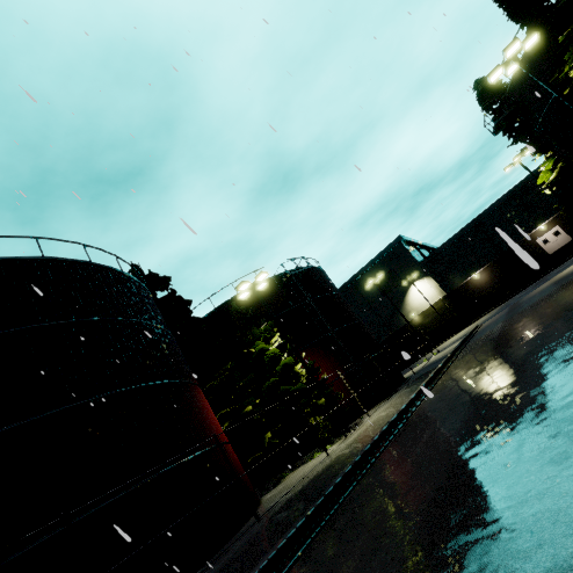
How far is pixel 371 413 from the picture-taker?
22.7 m

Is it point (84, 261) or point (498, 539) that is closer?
point (498, 539)

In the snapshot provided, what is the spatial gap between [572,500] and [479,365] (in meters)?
11.7

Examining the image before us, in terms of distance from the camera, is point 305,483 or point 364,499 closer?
point 364,499

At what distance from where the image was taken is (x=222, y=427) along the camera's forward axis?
20233mm

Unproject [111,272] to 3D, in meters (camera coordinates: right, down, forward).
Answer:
(-8.14, -0.69, 17.05)

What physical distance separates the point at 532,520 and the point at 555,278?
35.1 m

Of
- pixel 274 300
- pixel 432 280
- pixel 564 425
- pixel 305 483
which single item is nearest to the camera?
pixel 564 425

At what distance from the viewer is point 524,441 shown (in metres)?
5.27

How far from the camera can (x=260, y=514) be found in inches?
534

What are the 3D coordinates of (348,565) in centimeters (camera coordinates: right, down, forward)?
(84, 380, 515)

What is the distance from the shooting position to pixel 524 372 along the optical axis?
8815 millimetres

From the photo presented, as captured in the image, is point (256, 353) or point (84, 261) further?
point (256, 353)

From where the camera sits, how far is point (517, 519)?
370 centimetres

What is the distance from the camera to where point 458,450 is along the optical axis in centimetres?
668

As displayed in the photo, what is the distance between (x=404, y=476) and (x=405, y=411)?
7359 millimetres

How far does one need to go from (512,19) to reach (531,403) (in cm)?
2218

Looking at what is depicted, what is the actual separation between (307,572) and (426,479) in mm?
2396

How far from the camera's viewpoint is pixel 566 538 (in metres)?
3.04

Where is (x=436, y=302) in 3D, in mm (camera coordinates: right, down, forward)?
(21567, 2191, 54096)

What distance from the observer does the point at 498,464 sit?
16.8 feet

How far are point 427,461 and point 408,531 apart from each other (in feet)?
8.50

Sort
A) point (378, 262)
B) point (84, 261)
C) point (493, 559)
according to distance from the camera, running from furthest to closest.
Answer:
1. point (378, 262)
2. point (84, 261)
3. point (493, 559)
